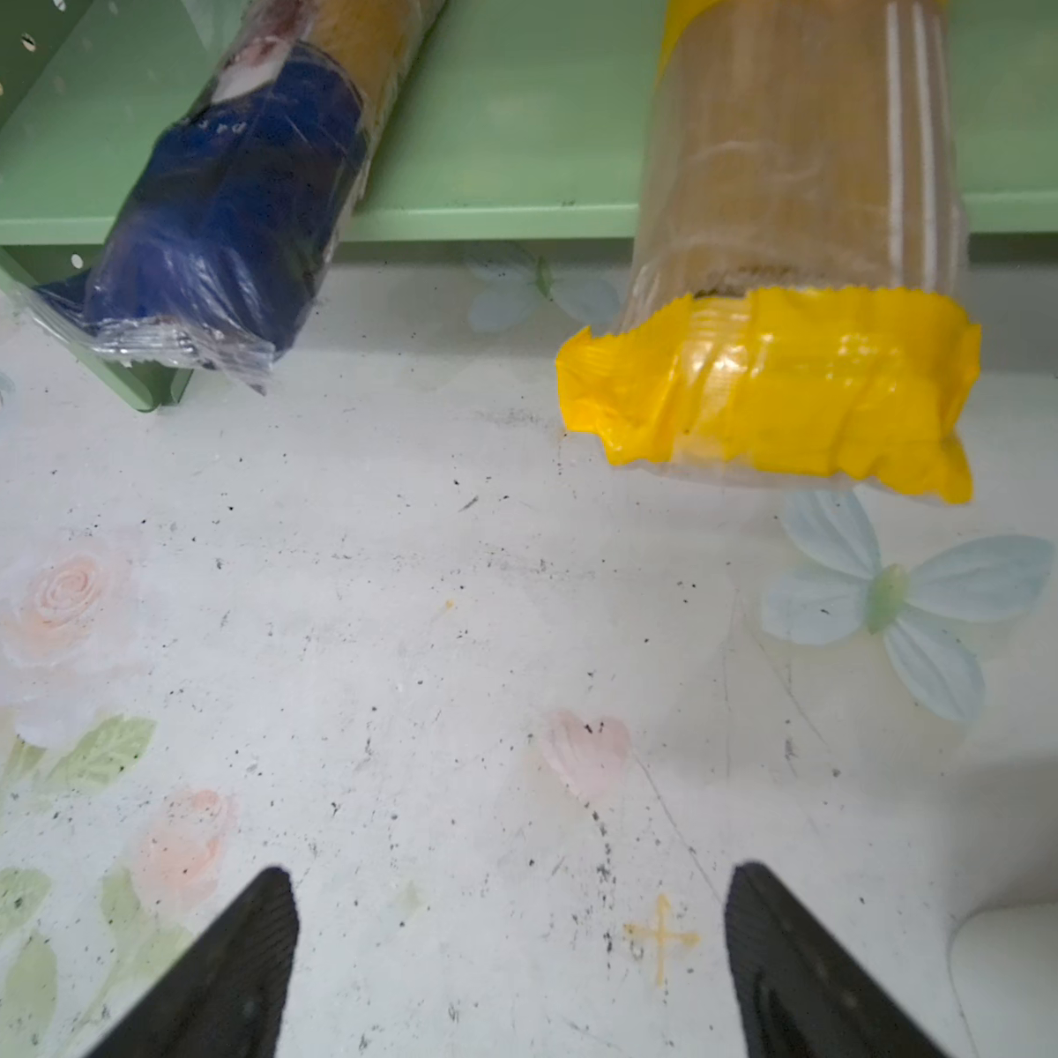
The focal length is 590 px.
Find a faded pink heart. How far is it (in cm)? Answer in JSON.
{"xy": [584, 747], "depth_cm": 24.2}
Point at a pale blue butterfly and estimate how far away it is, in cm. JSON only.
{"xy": [978, 582], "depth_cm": 24.2}
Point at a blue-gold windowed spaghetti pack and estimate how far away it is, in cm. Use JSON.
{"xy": [196, 292], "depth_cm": 14.7}
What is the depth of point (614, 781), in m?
0.236
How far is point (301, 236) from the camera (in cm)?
16.2
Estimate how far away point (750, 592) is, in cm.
25.6
